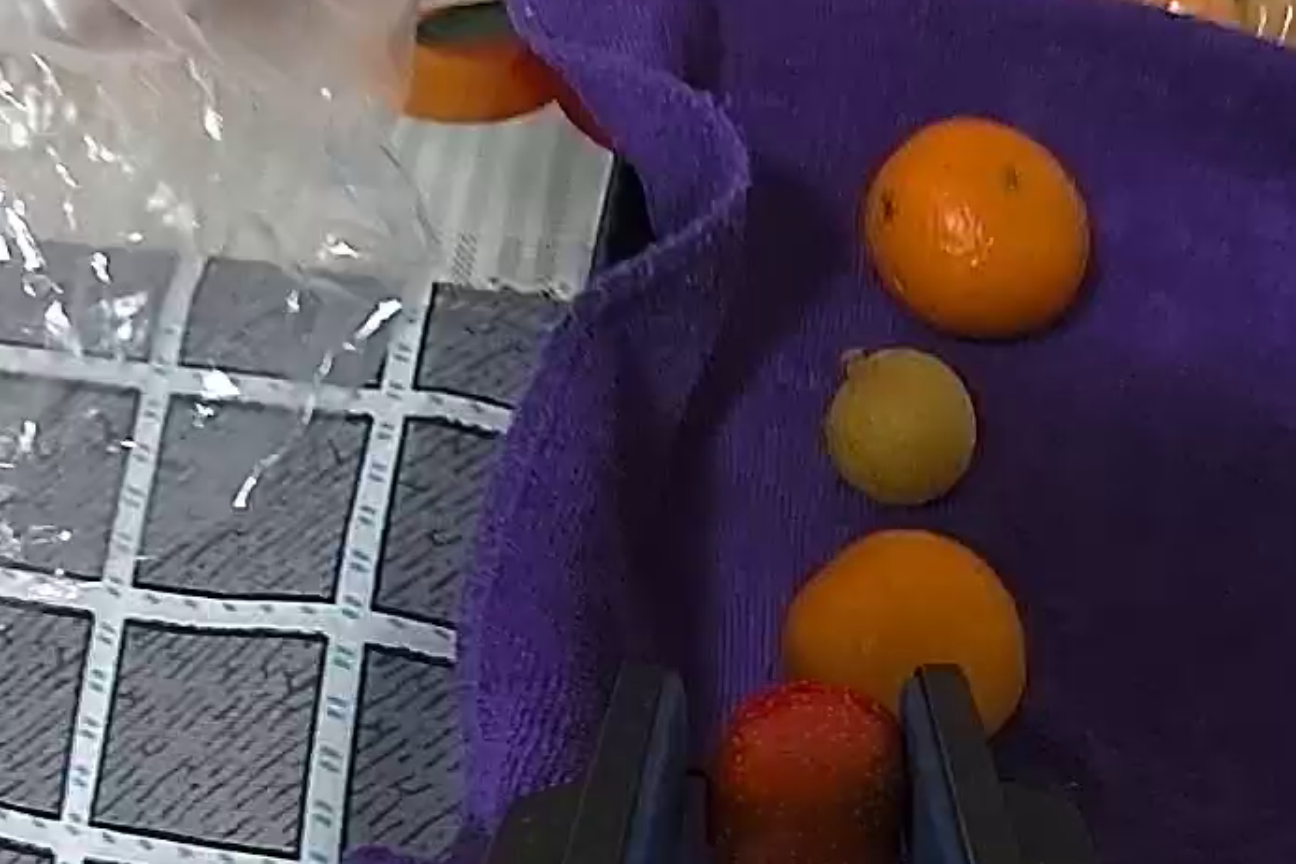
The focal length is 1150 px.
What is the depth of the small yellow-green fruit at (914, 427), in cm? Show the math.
Physical size: about 2.4 cm
Endpoints: (823, 427), (975, 427)
Apparent size = 975 - 823 = 152 px
Depth = focal length * physical size / apparent size = 1150 * 2.4 / 152 = 18.2 cm
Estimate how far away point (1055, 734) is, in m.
0.175
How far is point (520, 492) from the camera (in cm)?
14.5
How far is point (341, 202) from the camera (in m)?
0.204
